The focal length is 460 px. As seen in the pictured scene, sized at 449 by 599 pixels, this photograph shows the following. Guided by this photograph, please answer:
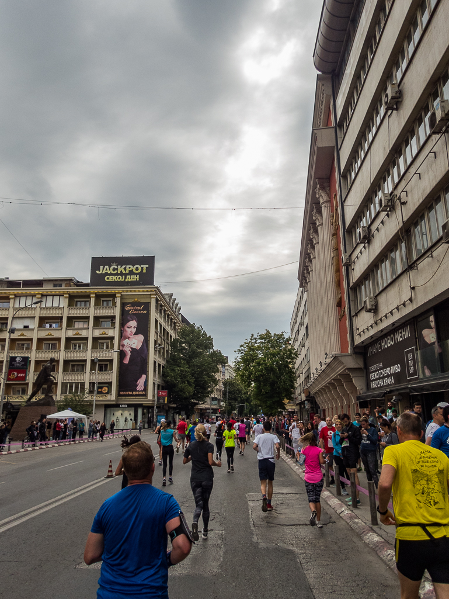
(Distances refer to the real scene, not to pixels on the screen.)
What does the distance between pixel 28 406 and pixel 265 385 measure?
24408mm

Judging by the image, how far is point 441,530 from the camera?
352 centimetres

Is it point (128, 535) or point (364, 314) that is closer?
point (128, 535)

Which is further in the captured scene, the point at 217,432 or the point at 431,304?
the point at 217,432

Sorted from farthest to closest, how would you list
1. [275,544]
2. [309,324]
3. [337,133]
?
[309,324] > [337,133] > [275,544]

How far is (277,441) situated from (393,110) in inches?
512

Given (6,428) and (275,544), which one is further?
(6,428)

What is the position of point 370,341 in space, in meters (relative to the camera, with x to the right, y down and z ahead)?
(7.15, 2.06, 22.77)

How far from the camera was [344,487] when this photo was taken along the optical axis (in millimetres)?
11664

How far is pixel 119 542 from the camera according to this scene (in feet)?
9.15

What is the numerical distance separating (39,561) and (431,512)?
4812 millimetres

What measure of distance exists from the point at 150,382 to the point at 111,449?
3184 centimetres

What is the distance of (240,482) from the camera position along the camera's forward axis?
43.8ft

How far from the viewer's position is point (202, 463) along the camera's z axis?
7652 mm

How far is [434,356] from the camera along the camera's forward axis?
44.8 ft

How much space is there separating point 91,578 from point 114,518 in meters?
3.19

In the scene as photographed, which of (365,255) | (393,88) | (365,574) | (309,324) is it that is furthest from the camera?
(309,324)

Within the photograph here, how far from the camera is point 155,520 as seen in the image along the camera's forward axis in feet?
9.23

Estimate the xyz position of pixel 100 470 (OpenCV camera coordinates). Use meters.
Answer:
(-4.22, 5.83, 15.84)

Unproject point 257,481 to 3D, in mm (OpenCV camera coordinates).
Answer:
(972, 5301, 13570)

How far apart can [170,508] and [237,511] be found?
6983mm

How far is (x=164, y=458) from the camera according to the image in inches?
478

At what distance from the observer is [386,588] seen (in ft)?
16.4
